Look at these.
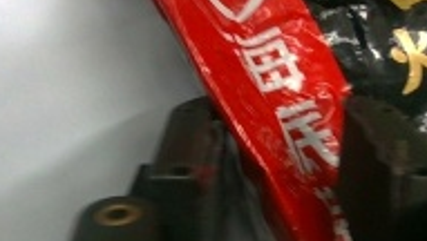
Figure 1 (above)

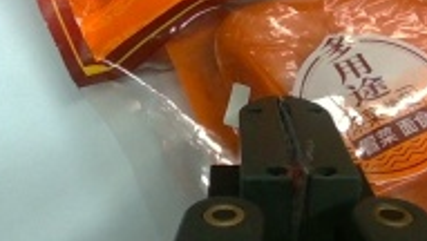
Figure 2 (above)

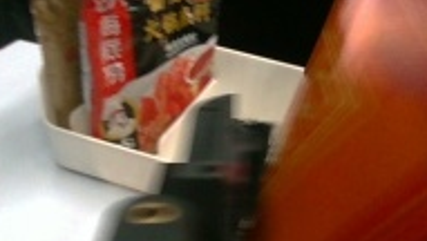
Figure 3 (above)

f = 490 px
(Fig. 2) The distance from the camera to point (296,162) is seventy-eight millimetres.
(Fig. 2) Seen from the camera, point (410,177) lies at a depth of ninety-one millimetres.
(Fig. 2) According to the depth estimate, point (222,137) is one hundred one millimetres from the camera.
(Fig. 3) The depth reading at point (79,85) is four hundred nine millimetres.
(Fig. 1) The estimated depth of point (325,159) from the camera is eighty-nine millimetres.
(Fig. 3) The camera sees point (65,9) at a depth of three hundred seventy-six millimetres.
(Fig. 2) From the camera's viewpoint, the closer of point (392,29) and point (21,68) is point (392,29).
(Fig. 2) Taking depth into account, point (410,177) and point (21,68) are one hundred three millimetres apart.
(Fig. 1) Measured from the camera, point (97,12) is one hundred twenty-five millimetres away.
